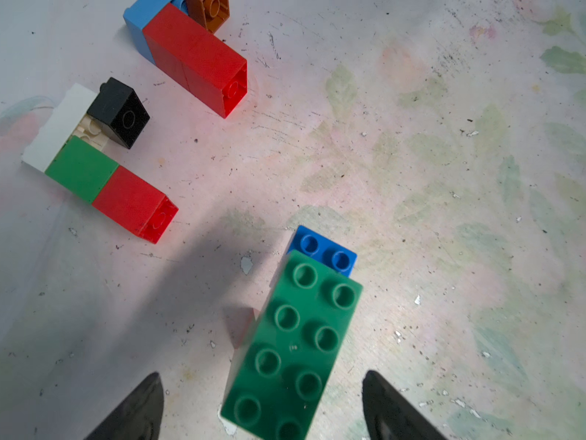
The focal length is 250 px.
In a swap of the green square seen at <81, 168> and the blue brick seen at <308, 242>, is the green square seen at <81, 168>'s trip across the image toward the right or left?
Right.
Hooking the red square seen at <129, 200> and towing it rightward across the picture would take it which way, away from the centre or toward the centre?
Toward the centre.
Treating the picture as a map oriented with north at the top, which is further south: the blue brick seen at <308, 242> or the green square seen at <81, 168>?
The blue brick.
If the camera's view of one object were obstructed by the other after lining them up, which would be getting obstructed, the long green brick seen at <288, 352> or the red square seen at <129, 200>?
The red square.
To tow the green square seen at <81, 168> closer to the centre of the photo, which side of it should the rope be tied to, left or right?
Right.
If the blue brick seen at <308, 242> and the green square seen at <81, 168> were towed in a line straight toward the camera, would the green square seen at <81, 168> be in front?
No.
